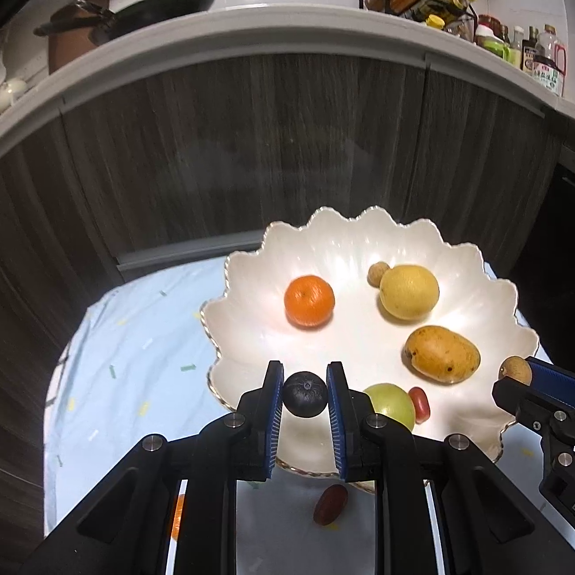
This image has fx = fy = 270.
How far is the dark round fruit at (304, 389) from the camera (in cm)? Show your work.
Actual size ~ 2.0 cm
Opposite edges: (304, 371), (304, 418)
Apparent size = 418 - 371 = 47 px
Distance = focal length * actual size / apparent size = 270 * 2.0 / 47 = 11.5 cm
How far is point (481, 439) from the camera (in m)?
0.141
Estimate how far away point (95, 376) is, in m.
0.215
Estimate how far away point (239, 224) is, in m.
0.456
